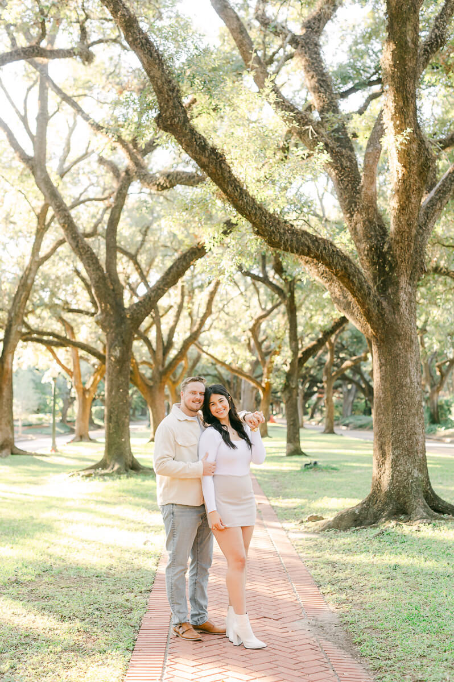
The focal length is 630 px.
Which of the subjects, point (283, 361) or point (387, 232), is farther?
point (283, 361)

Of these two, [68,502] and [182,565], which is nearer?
[182,565]

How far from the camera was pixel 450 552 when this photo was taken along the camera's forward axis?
6.81 m

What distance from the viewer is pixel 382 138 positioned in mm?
8188

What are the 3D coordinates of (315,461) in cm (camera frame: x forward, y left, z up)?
(1678, -235, -320)

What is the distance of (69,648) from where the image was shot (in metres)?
4.34

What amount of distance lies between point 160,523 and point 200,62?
7200mm

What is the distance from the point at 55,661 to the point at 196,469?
1531 mm

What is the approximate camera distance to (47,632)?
4.64 meters

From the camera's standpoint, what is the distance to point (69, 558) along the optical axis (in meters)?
7.05

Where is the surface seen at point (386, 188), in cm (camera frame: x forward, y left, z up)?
(1611, -407, 388)

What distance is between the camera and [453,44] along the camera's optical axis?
9680 mm

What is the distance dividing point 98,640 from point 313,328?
18771 millimetres

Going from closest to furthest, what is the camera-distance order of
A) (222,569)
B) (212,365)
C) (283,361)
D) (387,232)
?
(222,569)
(387,232)
(283,361)
(212,365)

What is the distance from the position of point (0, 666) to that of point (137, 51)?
6.71 m

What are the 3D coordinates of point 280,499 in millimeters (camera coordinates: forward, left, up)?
(11617, -990, -2927)

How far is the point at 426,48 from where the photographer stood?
850cm

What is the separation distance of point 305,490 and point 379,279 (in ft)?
17.7

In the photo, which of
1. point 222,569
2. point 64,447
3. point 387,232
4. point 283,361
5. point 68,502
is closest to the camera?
point 222,569

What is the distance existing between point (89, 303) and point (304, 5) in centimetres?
1667

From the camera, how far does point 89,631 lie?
15.4 feet

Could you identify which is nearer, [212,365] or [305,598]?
[305,598]

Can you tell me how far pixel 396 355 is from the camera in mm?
8398
